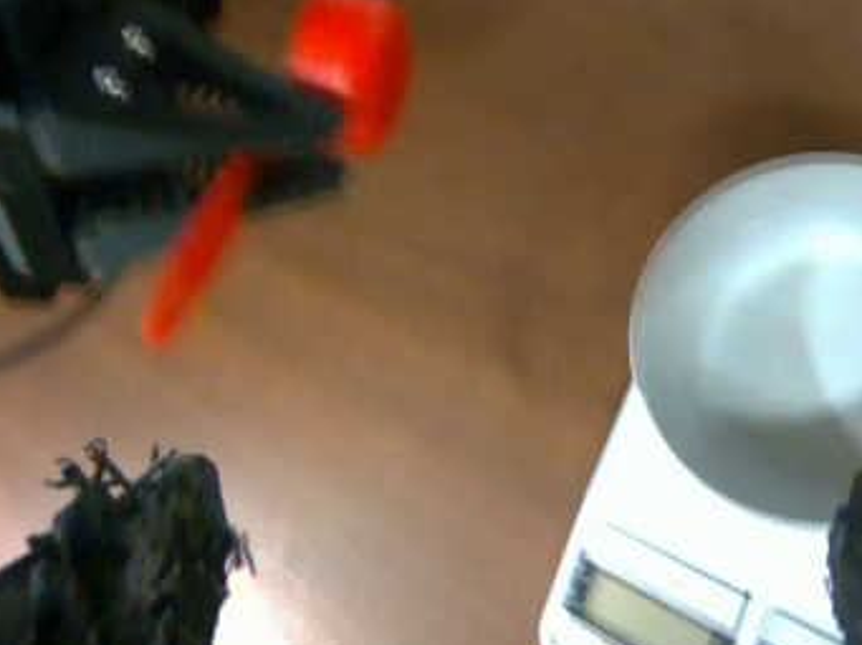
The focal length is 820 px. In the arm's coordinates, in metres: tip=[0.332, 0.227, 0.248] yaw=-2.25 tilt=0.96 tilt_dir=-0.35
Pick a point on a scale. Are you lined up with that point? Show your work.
Scale: at (688, 583)
Spot straight below the gripper: (835, 576)
Offset right in the picture ≈ -0.050 m
Offset up in the picture ≈ -0.002 m
Picture right, in the arm's axes = (cos(yaw), sin(yaw)) = (cos(-2.25), sin(-2.25)) = (-0.628, -0.778)
Picture up, in the arm's axes = (-sin(yaw), cos(yaw)) = (0.778, -0.628)
Move = offset right * picture right + offset up * picture up = -0.050 * (-0.628, -0.778) + (-0.002) * (0.778, -0.628) = (0.030, 0.040) m
Goal = tip + move = (0.332, 0.227) + (0.030, 0.040) = (0.362, 0.267) m
Length of the move = sqrt(0.030^2 + 0.040^2) = 0.050 m
Lined up (within 0.02 m)? 0.050 >= 0.02, so no
